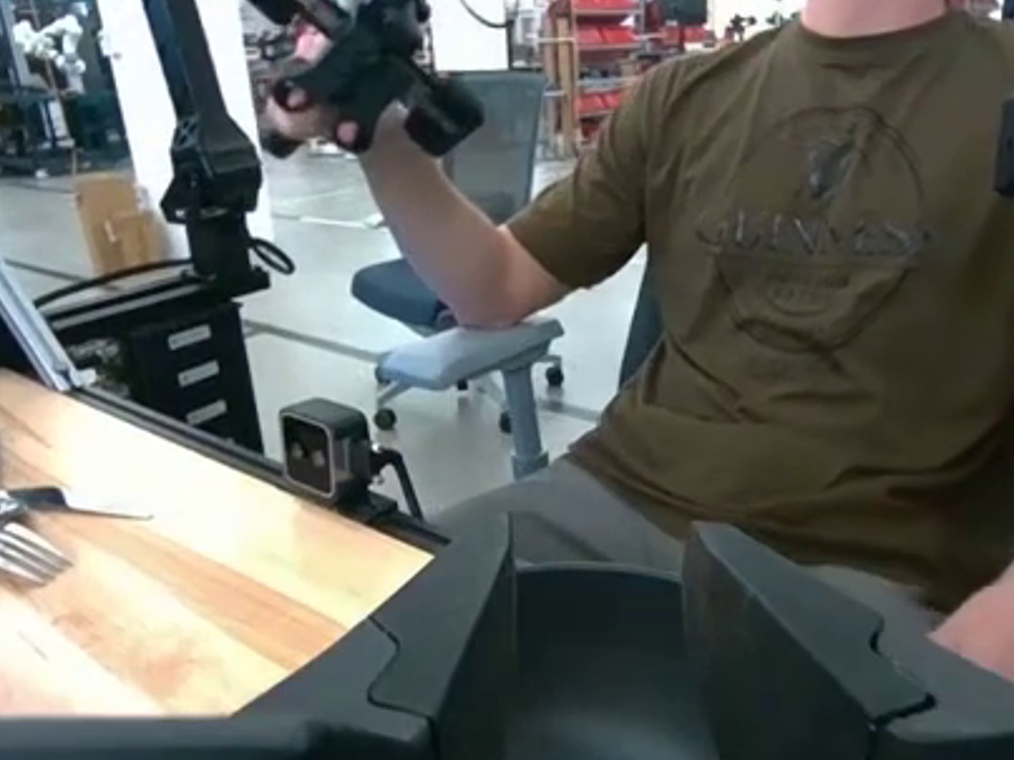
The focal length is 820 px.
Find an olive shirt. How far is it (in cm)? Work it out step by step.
Position in the image: (816, 416)
Endpoints: (827, 39), (860, 566)
Apparent span = √((860 - 827)² + (566 - 39)²) = 528 px
Actual span ≈ 37.0 cm
Distance from the camera = focal length × actual span / apparent span = 820 × 37.0 / 528 = 57.5 cm
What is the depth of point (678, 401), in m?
0.652
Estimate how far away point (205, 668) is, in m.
0.352
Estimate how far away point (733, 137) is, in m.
0.599
